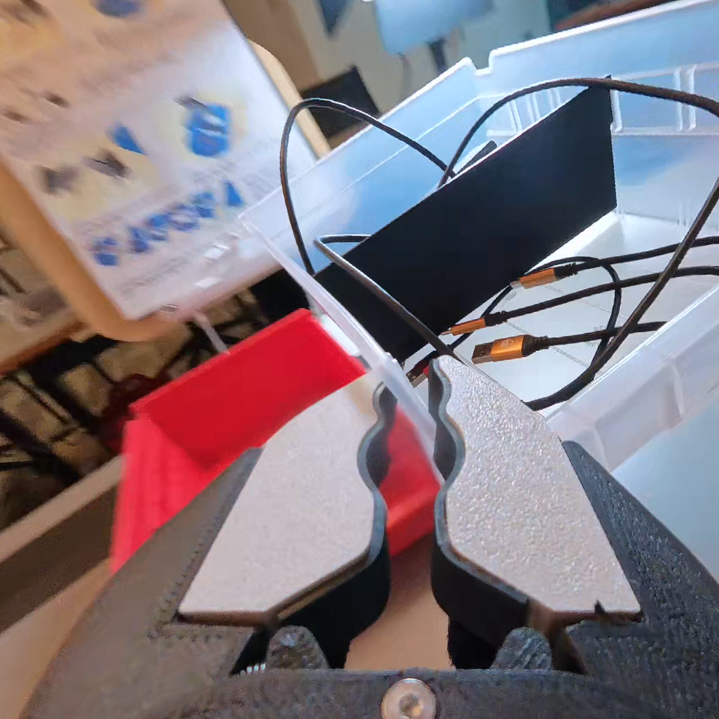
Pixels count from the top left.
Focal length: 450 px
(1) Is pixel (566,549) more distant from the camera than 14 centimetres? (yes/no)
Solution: No
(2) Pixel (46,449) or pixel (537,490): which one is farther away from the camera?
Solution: Pixel (46,449)
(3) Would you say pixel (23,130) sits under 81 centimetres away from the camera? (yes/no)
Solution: Yes
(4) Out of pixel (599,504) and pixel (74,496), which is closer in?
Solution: Pixel (599,504)
